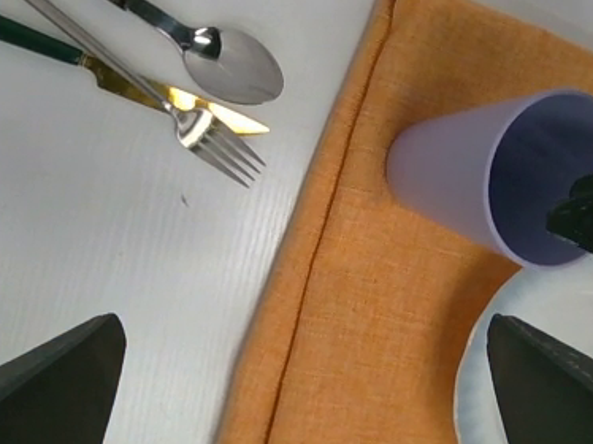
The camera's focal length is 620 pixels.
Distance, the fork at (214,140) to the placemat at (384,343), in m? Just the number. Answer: 0.176
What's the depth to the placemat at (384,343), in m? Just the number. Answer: 0.422
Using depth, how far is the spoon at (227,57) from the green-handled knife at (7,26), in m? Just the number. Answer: 0.121
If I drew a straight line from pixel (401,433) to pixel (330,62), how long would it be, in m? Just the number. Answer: 0.257
